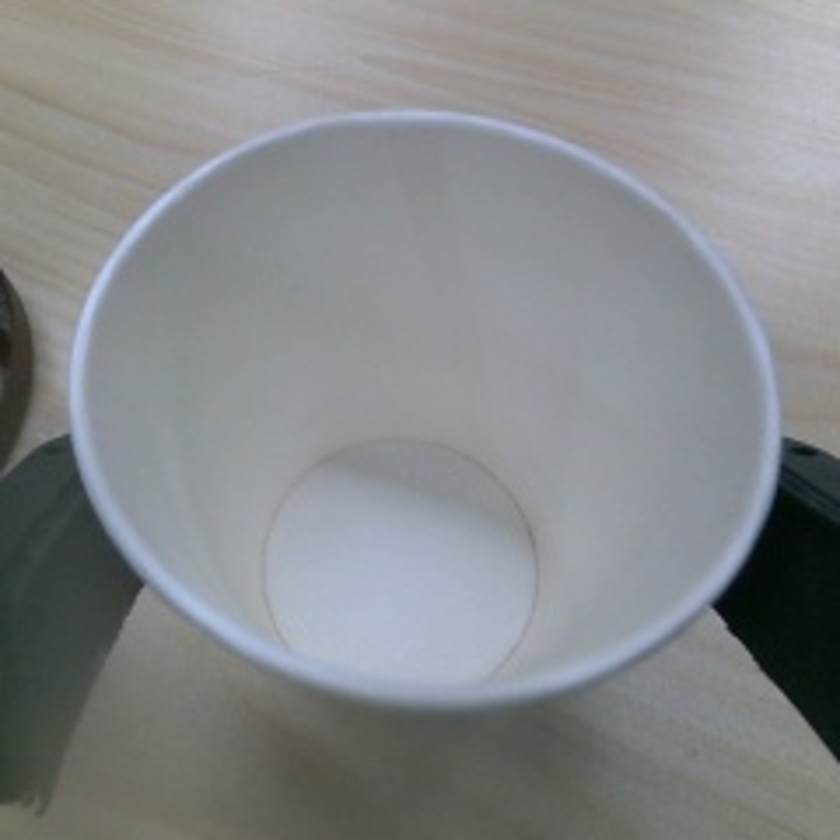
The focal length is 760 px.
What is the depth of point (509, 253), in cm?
9.2
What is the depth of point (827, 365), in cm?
16.8
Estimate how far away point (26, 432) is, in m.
0.168
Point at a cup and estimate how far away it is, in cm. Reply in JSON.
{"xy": [425, 393], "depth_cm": 13.2}
